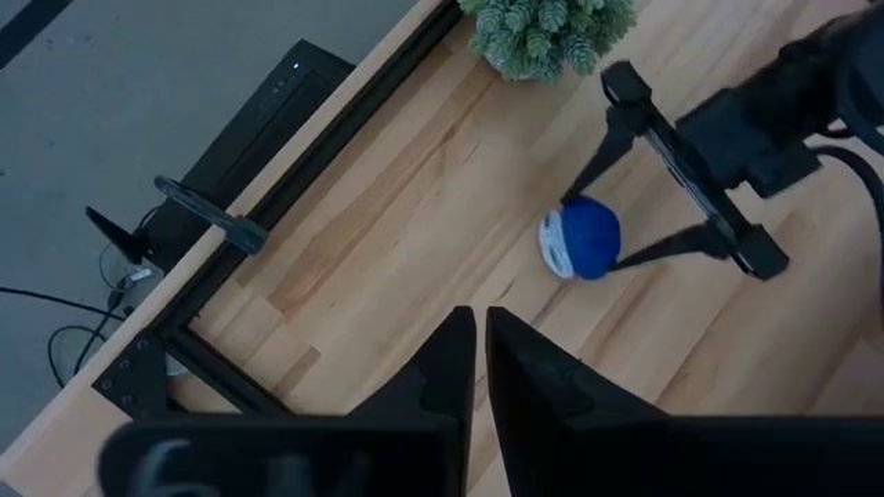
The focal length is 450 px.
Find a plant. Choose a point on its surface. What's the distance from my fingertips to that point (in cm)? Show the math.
Where the fingertips would meet: pixel (486, 331), depth ≈ 11.0 cm
Plant: pixel (535, 33), depth ≈ 33.4 cm
Ahead = object depth − fingertip depth = 33.4 − 11.0 = 22.4 cm
Right of the fingertips ≈ 5.8 cm
Down from the fingertips ≈ -18.4 cm
Total distance = √(ahead² + right² + down²) = √(22.4² + 5.8² + (-18.4)²) = 29.6 cm
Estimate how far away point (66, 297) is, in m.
1.158
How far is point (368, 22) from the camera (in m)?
1.271
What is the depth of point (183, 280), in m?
0.382
